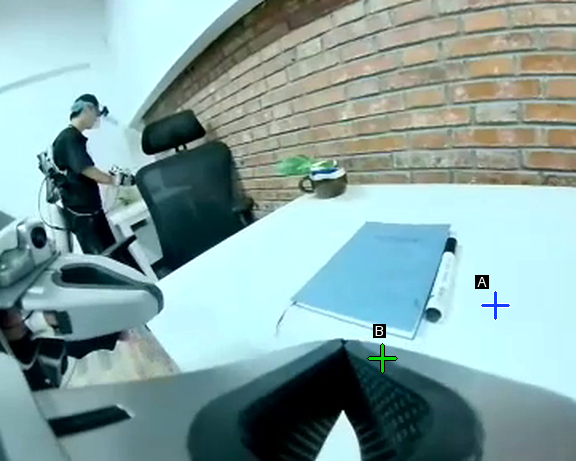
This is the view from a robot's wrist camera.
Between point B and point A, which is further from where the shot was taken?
point A
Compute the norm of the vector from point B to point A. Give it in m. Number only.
0.189
